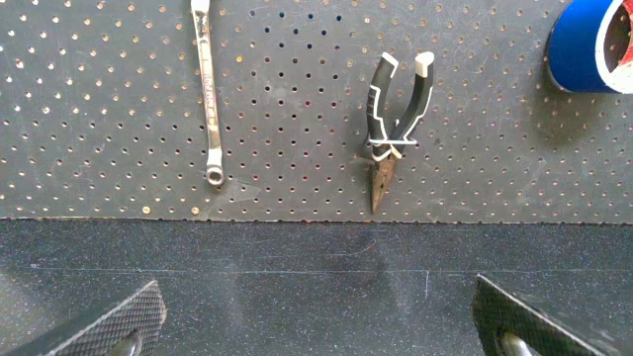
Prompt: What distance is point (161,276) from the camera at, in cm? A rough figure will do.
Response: approximately 28 centimetres

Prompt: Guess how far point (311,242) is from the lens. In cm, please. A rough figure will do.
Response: approximately 33 centimetres

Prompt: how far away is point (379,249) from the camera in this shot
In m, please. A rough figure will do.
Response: approximately 0.33 metres

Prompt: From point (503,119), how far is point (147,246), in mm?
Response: approximately 384 millimetres

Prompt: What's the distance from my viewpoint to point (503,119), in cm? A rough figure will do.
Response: approximately 33 centimetres

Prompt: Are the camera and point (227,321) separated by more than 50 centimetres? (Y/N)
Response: N

